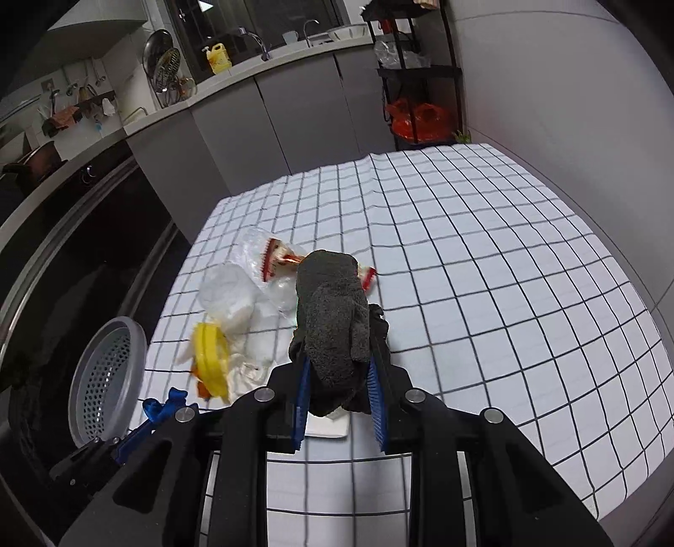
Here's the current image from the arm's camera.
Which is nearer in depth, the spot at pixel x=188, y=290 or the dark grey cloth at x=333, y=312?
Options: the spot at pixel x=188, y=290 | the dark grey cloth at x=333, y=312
the dark grey cloth at x=333, y=312

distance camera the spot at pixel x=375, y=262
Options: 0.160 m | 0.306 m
0.306 m

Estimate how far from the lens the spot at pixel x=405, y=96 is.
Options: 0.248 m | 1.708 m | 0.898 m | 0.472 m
0.898 m

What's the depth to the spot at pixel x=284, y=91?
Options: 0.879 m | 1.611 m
0.879 m

